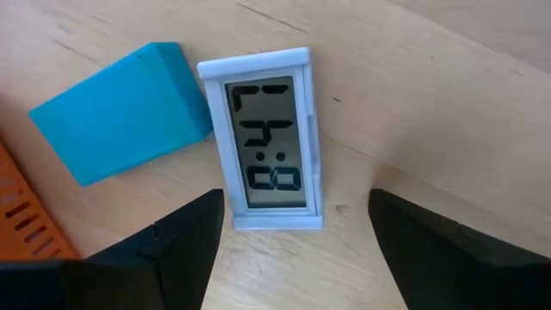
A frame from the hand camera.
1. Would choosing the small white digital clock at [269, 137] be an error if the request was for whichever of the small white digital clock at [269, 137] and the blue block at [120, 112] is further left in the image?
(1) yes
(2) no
1
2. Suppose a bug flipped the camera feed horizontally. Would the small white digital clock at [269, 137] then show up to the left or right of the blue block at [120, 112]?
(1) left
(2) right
1
